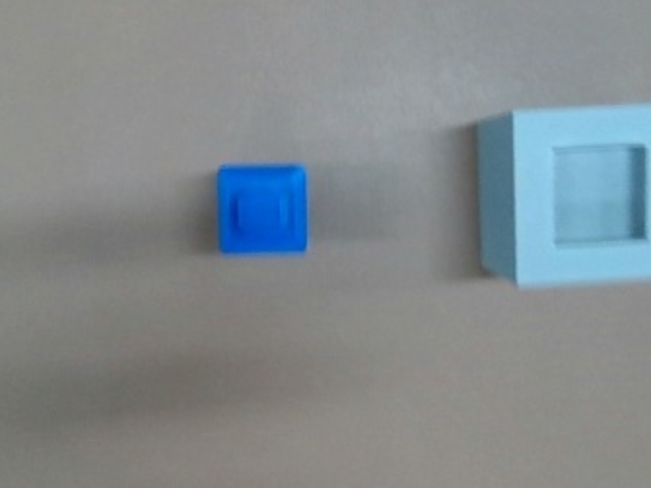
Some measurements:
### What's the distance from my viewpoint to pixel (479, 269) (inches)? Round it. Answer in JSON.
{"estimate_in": 18}

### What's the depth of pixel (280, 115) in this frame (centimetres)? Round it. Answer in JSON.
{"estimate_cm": 44}

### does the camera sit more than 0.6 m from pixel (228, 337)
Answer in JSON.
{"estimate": false}

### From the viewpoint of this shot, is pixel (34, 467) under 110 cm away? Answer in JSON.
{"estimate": true}

